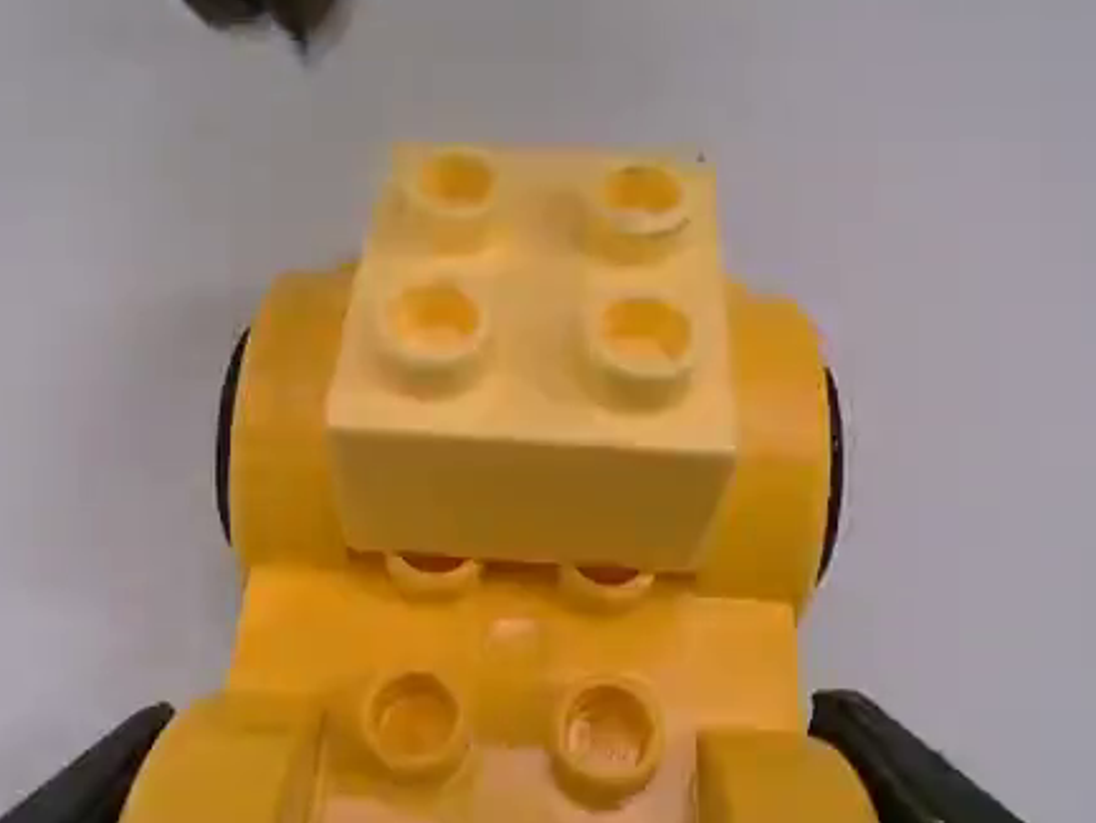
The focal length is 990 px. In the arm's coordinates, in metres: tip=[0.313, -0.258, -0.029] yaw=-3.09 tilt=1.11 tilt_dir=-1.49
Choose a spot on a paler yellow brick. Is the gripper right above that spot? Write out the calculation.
Paler yellow brick: pixel (530, 373)
Spot straight below the gripper: (500, 753)
Error right in the image ≈ 0.004 m
Error up in the image ≈ 0.019 m
Image right, in the arm's axes = (cos(yaw), sin(yaw)) = (cos(-3.09), sin(-3.09)) = (-0.999, -0.052)
Image up, in the arm's axes = (-sin(yaw), cos(yaw)) = (0.052, -0.999)
Move = error right × image right + error up × image up = 0.004 × (-0.999, -0.052) + 0.019 × (0.052, -0.999) = (-0.003, -0.019) m
New position = tip + move = (0.313, -0.258) + (-0.003, -0.019) = (0.310, -0.277) m
Distance to move = √((-0.003)² + (-0.019)²) = 0.019 m
Lined up (within 0.02 m)? 0.019 < 0.02, so yes
